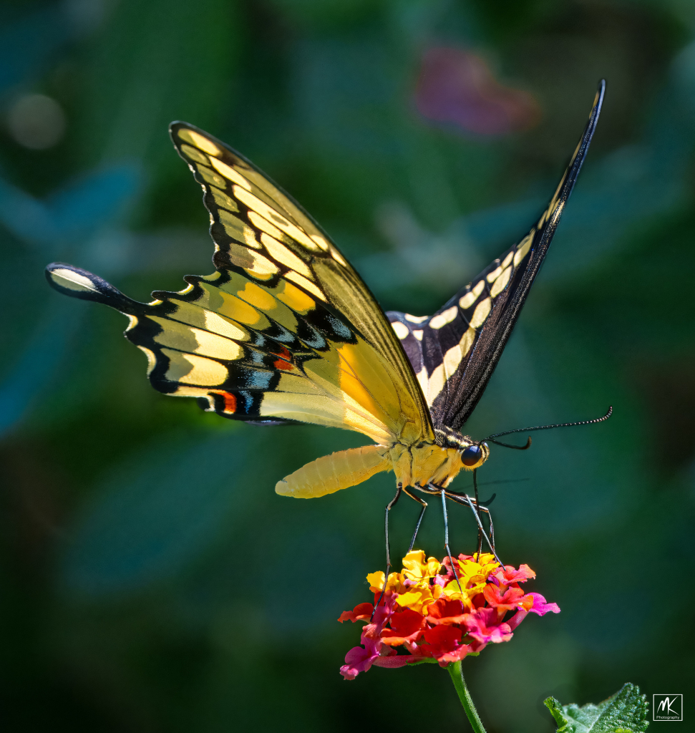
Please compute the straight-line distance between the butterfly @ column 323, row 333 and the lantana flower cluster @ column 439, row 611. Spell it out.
two inches
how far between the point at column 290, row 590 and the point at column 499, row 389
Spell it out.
three inches
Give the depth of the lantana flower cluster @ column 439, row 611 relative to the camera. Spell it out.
seven inches
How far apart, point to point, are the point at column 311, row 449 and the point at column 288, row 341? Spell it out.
three inches
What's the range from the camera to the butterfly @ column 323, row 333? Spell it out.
nine inches
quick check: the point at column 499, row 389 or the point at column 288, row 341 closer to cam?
the point at column 288, row 341
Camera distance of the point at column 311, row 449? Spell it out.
twelve inches
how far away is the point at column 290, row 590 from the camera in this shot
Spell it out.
twelve inches
